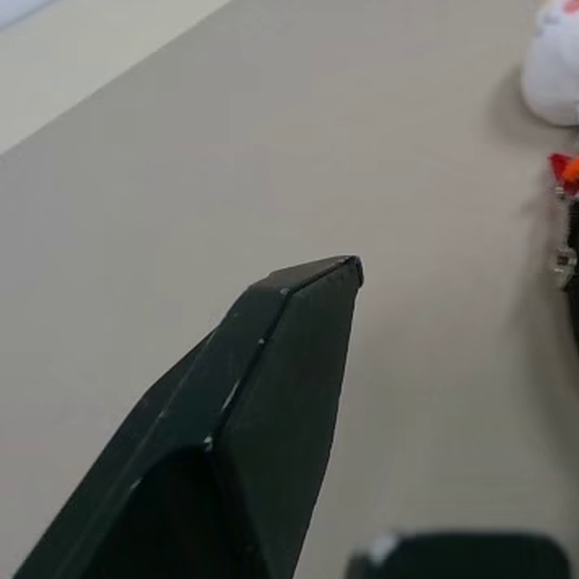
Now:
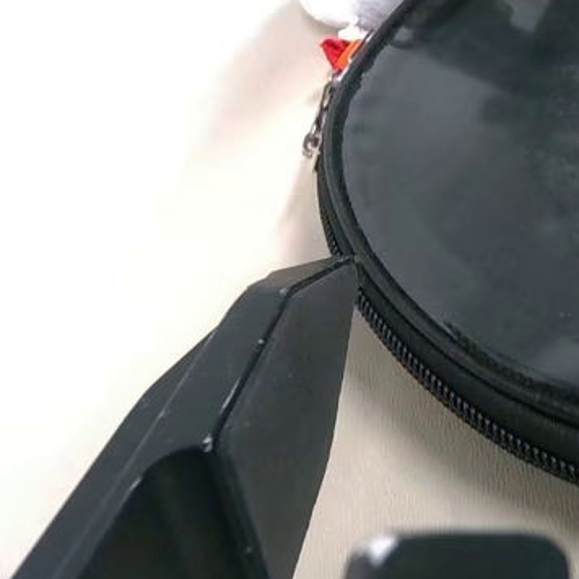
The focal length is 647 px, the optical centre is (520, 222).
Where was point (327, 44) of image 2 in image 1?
[555, 159]
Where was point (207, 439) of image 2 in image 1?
on the gripper
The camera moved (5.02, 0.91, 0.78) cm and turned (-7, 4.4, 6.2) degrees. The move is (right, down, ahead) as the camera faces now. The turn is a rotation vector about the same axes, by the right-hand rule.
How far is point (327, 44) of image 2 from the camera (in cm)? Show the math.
Same point in image 1: (555, 159)
Lens distortion: small
With the camera's turn undone = (555, 159) rotated by (7, -4.4, -6.2) degrees = (494, 77)
Parallax in x = 494 − 327 = 167 px
Pixels from centre = 494 − 520 = -26 px
Depth = (focal length × move right − pixels from centre × move ahead) / parallax = (647 × 5.02 − (-26) × 0.78) / 167 = (3247.94 − (-20.28)) / 167 = 3268.22 / 167 = 19.6 cm
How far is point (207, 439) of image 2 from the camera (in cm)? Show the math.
Same point in image 1: it moves with the camera, so can't triangulate
Estimated depth ≈ 5.8 cm
